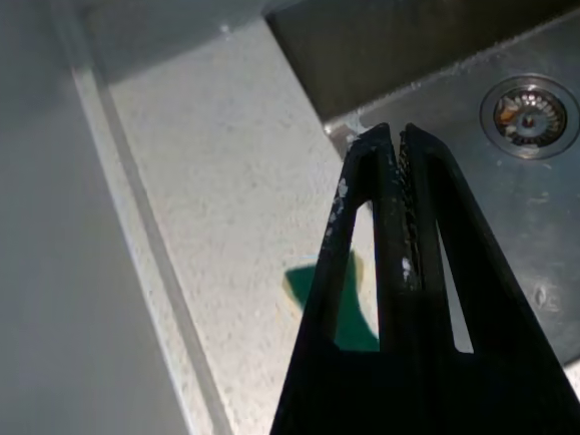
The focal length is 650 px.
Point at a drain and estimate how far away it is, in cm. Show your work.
Location: (528, 106)
Edge pixels: (481, 117), (579, 117)
Size in the image = 579 - 481 = 98 px
Actual size ≈ 11.3 cm
Depth = focal length * actual size / size in the image = 650 * 11.3 / 98 = 74.9 cm
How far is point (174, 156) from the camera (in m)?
0.510
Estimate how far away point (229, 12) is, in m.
0.583
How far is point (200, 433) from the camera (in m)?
0.392
